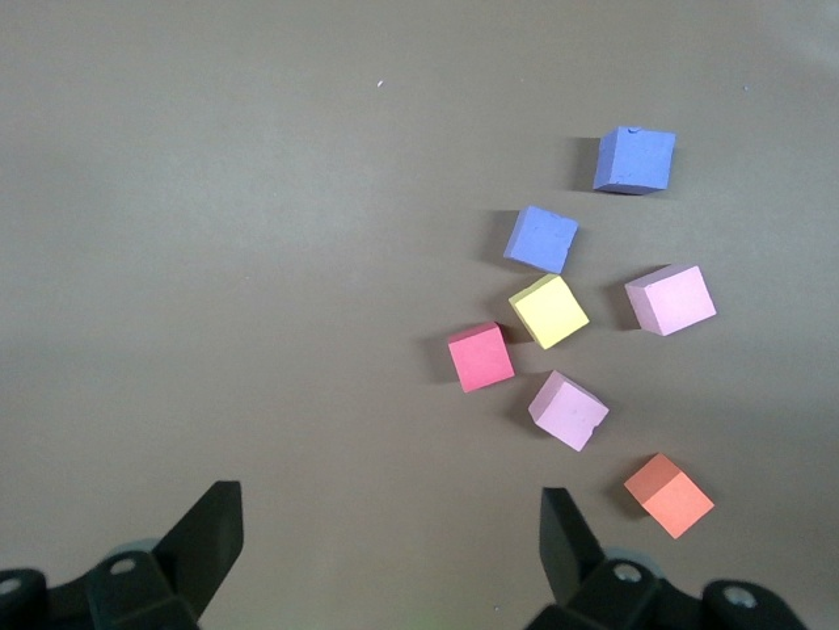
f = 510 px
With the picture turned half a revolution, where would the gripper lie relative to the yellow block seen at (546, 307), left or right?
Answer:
right
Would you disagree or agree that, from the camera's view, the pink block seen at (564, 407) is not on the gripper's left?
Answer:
agree
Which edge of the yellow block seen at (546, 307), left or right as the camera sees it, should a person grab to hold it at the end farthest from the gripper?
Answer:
right
